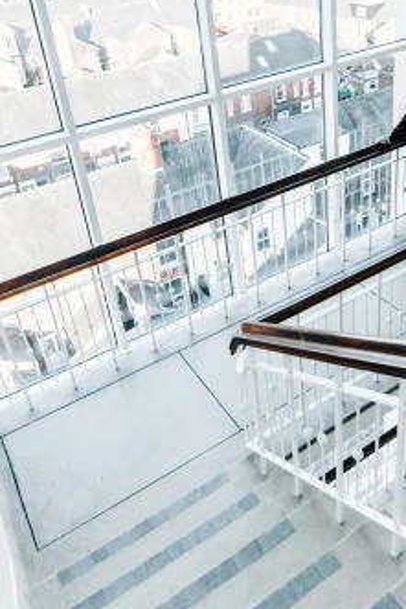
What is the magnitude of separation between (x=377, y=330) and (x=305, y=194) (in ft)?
3.49

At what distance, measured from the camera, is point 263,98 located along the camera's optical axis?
408 centimetres

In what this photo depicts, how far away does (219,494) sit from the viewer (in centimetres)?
303

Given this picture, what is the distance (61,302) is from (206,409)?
107cm

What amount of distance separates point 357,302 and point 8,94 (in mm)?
2546

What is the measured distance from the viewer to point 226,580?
255 centimetres

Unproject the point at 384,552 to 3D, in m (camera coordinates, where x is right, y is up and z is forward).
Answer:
(0.72, -0.92, 2.40)

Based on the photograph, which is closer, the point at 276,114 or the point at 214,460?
the point at 214,460

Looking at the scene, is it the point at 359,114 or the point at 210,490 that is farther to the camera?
the point at 359,114

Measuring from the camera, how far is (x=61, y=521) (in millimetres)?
3144

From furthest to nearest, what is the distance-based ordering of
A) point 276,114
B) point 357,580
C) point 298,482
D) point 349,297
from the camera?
point 276,114 > point 349,297 > point 298,482 > point 357,580

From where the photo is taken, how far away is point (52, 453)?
138 inches

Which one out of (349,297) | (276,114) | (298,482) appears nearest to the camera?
(298,482)

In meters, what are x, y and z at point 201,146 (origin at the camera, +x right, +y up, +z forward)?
(0.00, 1.15, 4.10)

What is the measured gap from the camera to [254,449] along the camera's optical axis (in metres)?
3.07

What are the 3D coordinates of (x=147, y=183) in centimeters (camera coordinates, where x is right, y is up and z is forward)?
(-37, 87, 404)

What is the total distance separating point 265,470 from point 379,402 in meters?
1.16

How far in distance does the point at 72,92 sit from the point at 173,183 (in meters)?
0.93

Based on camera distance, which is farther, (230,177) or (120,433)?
(230,177)

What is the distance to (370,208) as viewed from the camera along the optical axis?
4548mm

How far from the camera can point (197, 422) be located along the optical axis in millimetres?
3534

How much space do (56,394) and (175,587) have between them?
1.57 m

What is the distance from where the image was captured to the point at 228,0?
11.9 feet
